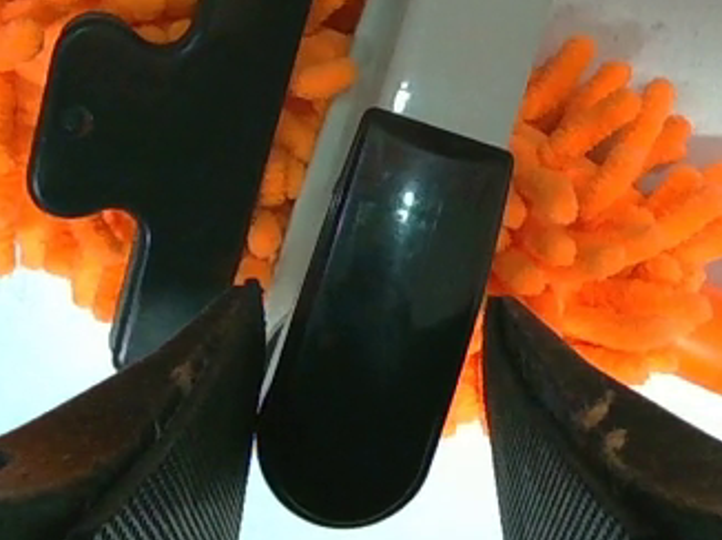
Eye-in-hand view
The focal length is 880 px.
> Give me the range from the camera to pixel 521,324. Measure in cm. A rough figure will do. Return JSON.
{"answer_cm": 13}
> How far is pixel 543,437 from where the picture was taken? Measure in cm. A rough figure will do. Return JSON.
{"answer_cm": 10}
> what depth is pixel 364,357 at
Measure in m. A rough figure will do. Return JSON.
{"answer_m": 0.13}
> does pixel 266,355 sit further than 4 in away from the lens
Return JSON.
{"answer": true}
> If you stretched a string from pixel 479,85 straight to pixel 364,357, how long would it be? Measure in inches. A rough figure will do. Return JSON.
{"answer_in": 2}
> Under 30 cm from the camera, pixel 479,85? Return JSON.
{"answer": true}
